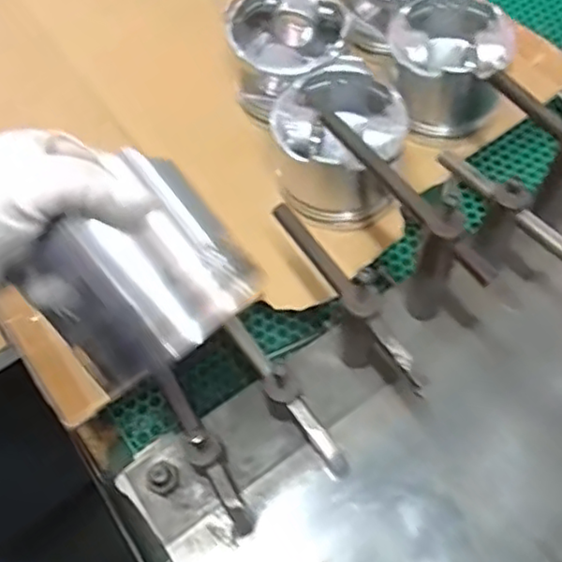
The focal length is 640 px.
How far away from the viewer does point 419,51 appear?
1.683 ft

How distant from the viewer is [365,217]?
52.3cm

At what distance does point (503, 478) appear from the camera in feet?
1.301

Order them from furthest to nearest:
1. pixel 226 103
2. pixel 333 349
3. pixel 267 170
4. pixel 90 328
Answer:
pixel 226 103 > pixel 267 170 > pixel 333 349 > pixel 90 328

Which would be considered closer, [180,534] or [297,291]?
[180,534]

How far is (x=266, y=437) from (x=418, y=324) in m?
0.134

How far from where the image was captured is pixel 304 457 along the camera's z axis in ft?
1.344

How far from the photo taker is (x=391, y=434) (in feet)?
1.351

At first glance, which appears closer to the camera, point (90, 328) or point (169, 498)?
point (90, 328)

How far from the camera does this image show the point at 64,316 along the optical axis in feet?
0.985

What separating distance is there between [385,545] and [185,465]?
13.5 cm

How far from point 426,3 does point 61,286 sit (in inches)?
16.23

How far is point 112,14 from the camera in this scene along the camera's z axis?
0.748 metres

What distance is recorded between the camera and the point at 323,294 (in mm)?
493

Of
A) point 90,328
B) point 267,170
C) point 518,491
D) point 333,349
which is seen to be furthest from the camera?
point 267,170

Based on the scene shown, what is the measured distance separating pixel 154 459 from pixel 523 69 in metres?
0.495

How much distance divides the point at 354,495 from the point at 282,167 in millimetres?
274

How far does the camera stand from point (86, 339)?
11.90 inches

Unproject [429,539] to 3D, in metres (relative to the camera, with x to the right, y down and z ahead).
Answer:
(0.088, 0.152, 0.380)

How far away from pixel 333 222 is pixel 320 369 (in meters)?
0.134

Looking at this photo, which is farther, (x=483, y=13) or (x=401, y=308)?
(x=483, y=13)

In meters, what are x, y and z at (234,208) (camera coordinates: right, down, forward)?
(-0.039, -0.061, 0.539)

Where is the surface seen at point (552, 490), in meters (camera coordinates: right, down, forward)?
(0.167, 0.129, 0.394)
